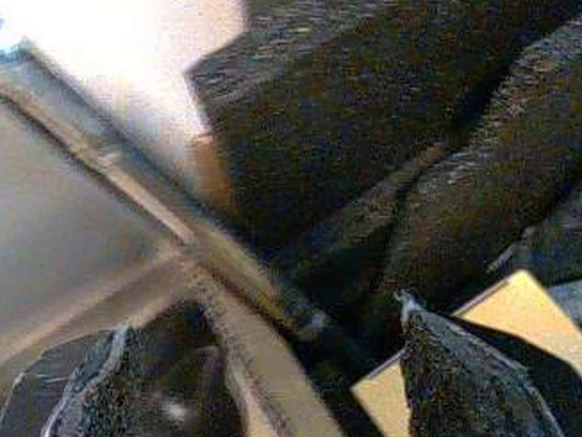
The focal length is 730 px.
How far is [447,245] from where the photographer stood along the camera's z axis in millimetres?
363

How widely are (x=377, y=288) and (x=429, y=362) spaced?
0.270m

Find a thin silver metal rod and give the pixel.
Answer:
[75, 131]

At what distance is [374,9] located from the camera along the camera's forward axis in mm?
267

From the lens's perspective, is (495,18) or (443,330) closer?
(443,330)

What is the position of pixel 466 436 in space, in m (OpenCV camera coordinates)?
(0.020, 0.026, 0.087)

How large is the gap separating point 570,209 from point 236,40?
210mm

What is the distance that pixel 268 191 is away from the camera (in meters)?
0.313

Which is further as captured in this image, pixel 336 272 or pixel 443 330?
pixel 336 272

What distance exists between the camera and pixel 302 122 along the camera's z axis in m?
0.289

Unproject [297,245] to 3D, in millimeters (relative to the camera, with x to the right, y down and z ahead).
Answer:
(2, 13, 354)

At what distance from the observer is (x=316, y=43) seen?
0.862 feet

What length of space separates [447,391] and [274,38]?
189mm

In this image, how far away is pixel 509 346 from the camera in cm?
9.1

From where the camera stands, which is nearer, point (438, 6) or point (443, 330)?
point (443, 330)

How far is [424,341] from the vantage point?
10.6 cm

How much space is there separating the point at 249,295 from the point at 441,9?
0.464 ft

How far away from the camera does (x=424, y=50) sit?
0.971ft
